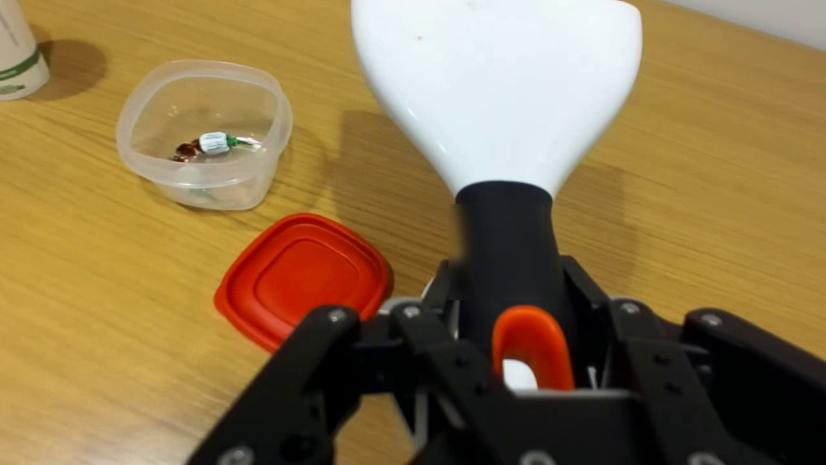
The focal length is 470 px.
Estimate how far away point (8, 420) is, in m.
0.296
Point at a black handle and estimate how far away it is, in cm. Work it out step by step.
Pixel: (514, 276)
Endpoints: (463, 290), (564, 279)
Size in the image = √((564 - 463)² + (290 - 279)²) = 102 px
True size ≈ 3.1 cm
Distance = focal length · true size / size in the image = 470 · 3.1 / 102 = 14.3 cm
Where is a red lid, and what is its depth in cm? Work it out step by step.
Pixel: (308, 267)
Endpoints: (258, 344), (351, 231)
Size in the image = √((351 - 258)² + (344 - 231)²) = 146 px
True size ≈ 11.1 cm
Distance = focal length · true size / size in the image = 470 · 11.1 / 146 = 35.7 cm
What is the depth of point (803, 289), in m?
0.449
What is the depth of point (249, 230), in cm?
39.1
